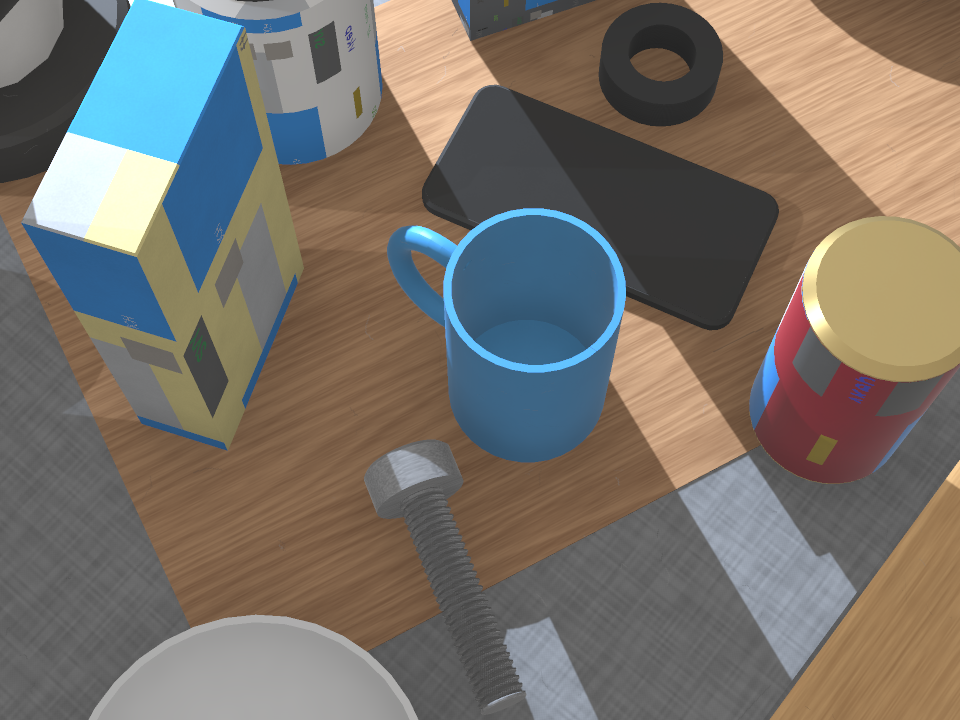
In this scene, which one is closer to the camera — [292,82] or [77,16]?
[292,82]

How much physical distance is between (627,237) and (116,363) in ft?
0.769

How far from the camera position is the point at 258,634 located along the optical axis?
22.52 inches

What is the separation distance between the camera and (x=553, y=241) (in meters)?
0.577

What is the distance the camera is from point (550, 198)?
0.667m

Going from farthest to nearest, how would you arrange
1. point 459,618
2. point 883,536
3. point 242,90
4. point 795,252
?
point 795,252, point 883,536, point 459,618, point 242,90

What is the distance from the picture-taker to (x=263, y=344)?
24.90 inches

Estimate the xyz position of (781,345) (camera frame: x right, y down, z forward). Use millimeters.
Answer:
(116, -6, 563)

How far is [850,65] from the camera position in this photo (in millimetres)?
705

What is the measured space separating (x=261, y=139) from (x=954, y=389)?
1.046ft

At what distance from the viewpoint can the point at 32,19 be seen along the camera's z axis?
641 mm

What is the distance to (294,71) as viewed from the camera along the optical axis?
61.1 cm

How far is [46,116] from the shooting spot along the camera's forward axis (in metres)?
0.653

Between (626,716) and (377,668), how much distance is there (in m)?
0.104

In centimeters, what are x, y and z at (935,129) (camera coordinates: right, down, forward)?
(21.6, -10.9, 69.1)

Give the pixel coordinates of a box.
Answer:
(173,221)

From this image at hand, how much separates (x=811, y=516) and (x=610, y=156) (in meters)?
0.189
